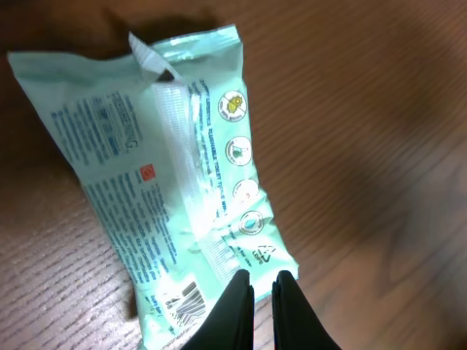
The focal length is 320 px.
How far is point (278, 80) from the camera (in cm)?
16.7
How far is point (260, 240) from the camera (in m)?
0.14
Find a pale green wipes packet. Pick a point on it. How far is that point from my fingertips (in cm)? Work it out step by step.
Where the fingertips would meet: at (262, 287), depth ≈ 9.5 cm
Pale green wipes packet: at (151, 135), depth ≈ 11.1 cm
Forward = object depth - fingertip depth = 11.1 - 9.5 = 1.6 cm
Right of the fingertips ≈ -3.9 cm
Down from the fingertips ≈ -4.8 cm
Distance = √(forward² + right² + down²) = √(1.6² + (-3.9)² + (-4.8)²) = 6.4 cm
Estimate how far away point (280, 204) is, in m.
0.18
